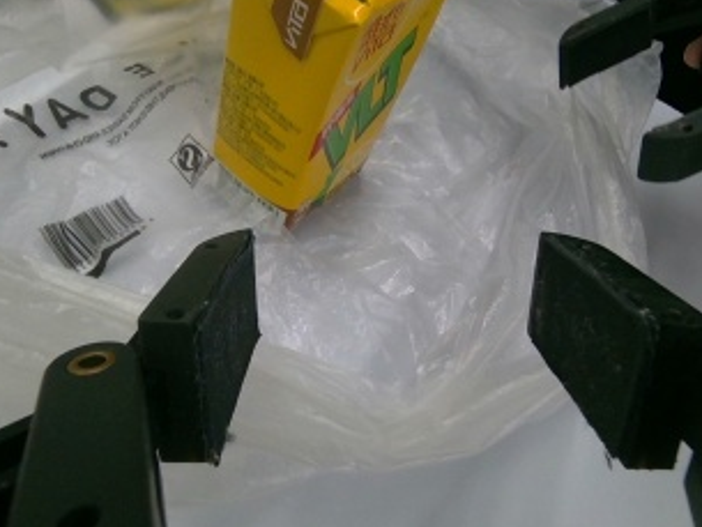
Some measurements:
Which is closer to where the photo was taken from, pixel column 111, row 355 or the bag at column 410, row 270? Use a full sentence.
Between the bag at column 410, row 270 and pixel column 111, row 355, the nearer to the camera turns out to be pixel column 111, row 355.
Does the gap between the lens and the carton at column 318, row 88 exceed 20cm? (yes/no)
No.
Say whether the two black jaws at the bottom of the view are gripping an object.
No, the space between the two jaws is empty.
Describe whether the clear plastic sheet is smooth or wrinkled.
Wrinkled
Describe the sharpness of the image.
The image is somewhat soft and grainy, with fine print hard to read.
